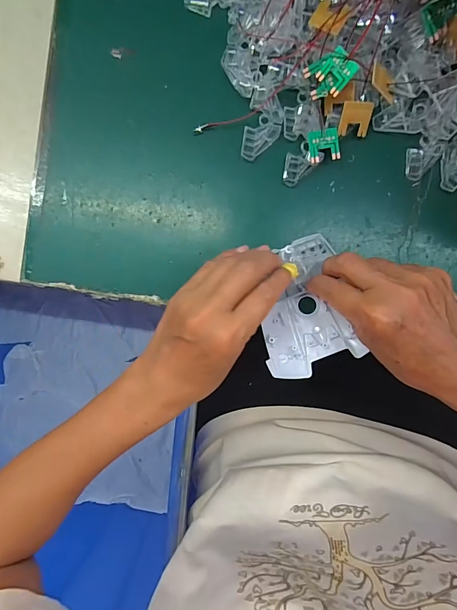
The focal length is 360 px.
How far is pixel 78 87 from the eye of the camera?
0.32 meters

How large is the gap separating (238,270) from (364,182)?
0.16m

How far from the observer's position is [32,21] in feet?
1.03

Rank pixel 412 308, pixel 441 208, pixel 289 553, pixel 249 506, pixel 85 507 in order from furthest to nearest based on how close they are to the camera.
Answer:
pixel 85 507, pixel 249 506, pixel 441 208, pixel 289 553, pixel 412 308

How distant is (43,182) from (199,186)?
143mm

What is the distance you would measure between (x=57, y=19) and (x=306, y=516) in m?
0.50

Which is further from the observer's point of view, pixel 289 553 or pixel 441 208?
pixel 441 208

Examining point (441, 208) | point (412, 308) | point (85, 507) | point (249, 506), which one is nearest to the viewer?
point (412, 308)

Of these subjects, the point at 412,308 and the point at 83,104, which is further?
the point at 83,104

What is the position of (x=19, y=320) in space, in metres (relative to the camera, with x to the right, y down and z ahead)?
(-0.429, 0.033, 0.732)

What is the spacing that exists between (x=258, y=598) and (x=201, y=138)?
1.140 feet

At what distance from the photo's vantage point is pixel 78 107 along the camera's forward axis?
1.045ft

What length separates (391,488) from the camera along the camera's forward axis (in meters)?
0.35

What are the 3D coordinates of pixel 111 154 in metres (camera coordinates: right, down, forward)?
(-0.105, -0.135, 0.321)

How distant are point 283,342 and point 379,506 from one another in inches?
7.06

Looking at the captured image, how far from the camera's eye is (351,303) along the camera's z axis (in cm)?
24.6

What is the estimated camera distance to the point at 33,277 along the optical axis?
1.083 ft

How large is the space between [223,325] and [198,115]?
20.2cm

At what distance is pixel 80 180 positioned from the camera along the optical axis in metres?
0.33

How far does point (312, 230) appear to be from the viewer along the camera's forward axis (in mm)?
323

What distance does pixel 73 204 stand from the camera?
0.33 meters

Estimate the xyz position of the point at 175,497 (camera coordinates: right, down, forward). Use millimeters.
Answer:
(-59, 215, 398)

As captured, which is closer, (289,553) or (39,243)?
(289,553)
